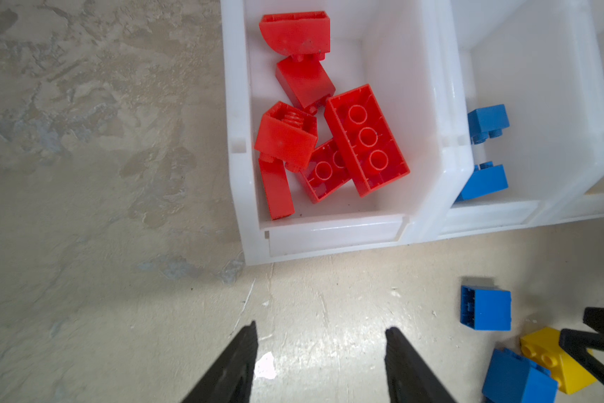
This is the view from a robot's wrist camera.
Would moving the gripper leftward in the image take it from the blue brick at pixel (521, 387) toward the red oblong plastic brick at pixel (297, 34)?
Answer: yes
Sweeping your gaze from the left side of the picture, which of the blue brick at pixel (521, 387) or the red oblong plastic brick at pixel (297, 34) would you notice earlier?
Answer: the red oblong plastic brick
